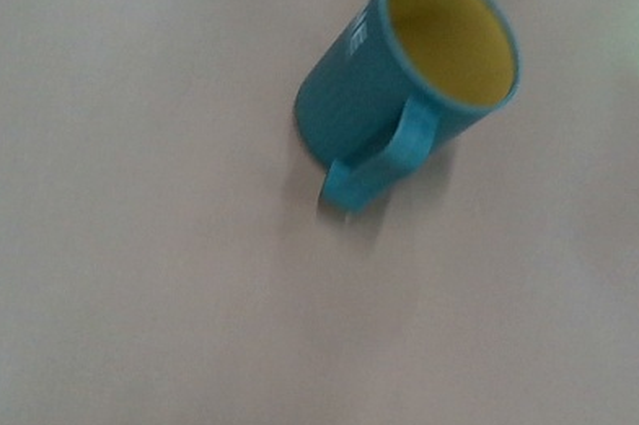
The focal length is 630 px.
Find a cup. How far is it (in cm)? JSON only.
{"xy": [364, 95], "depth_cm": 29.0}
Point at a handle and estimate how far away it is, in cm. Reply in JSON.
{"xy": [352, 184], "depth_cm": 30.2}
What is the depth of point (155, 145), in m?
0.294
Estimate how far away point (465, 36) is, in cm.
32.6
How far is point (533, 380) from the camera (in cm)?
37.0
